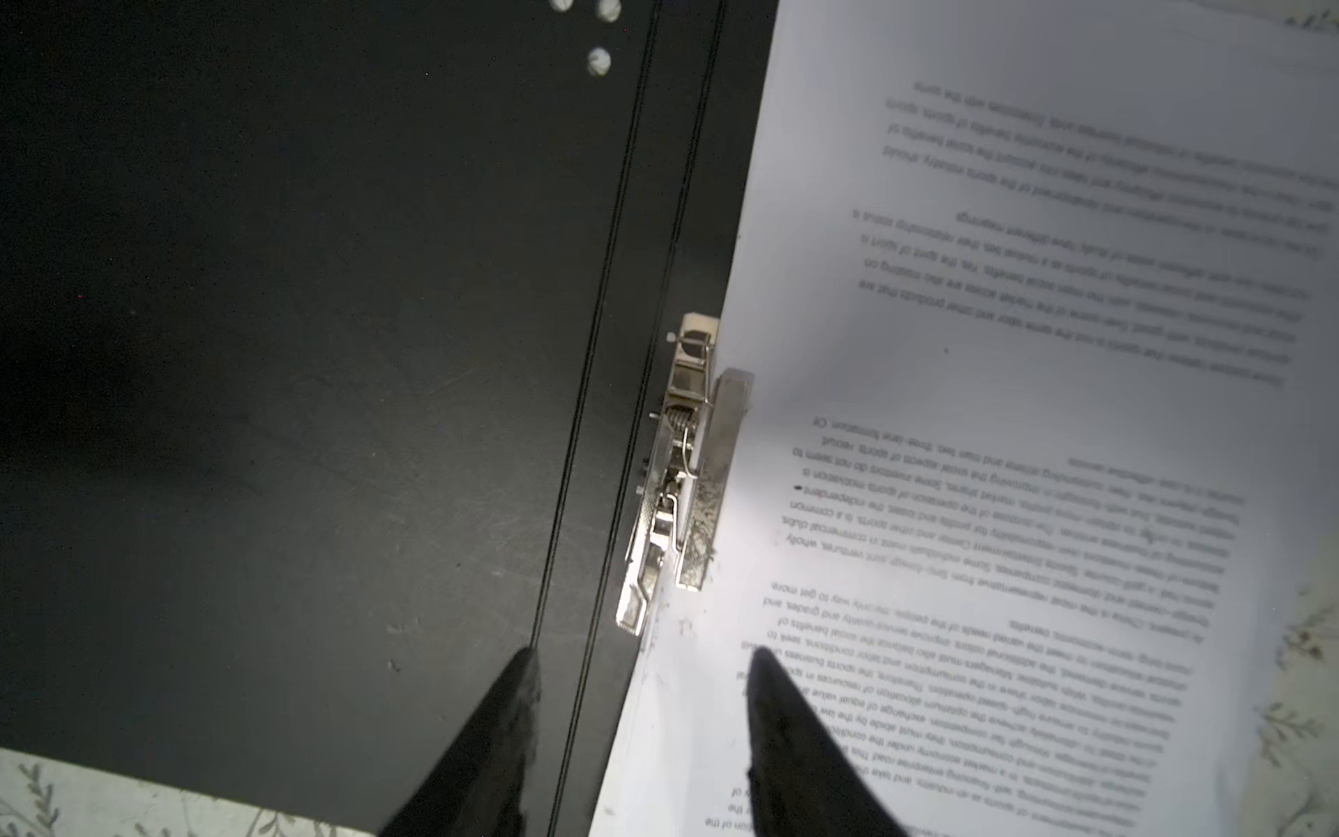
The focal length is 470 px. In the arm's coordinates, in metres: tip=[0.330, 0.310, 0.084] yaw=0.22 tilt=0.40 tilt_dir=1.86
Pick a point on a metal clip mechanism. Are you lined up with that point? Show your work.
Metal clip mechanism: pixel (699, 416)
Where the gripper would land: (646, 550)
Error right in the picture ≈ 0.018 m
Error up in the picture ≈ 0.043 m
Picture right, in the arm's axes = (cos(yaw), sin(yaw)) = (cos(0.22), sin(0.22)) = (0.976, 0.218)
Picture up, in the arm's axes = (-sin(yaw), cos(yaw)) = (-0.218, 0.976)
Move = error right × picture right + error up × picture up = 0.018 × (0.976, 0.218) + 0.043 × (-0.218, 0.976) = (0.008, 0.046) m
New position = tip + move = (0.330, 0.310) + (0.008, 0.046) = (0.338, 0.356) m
Distance to move = √(0.008² + 0.046²) = 0.047 m
Lined up (within 0.02 m)? 0.047 ≥ 0.02, so no
